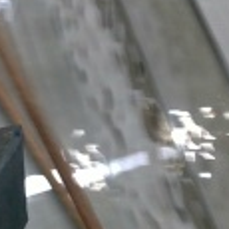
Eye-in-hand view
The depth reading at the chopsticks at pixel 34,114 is 0.233 m.
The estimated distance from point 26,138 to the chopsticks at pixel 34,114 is 0.014 m.
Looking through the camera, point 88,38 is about 0.221 m away.
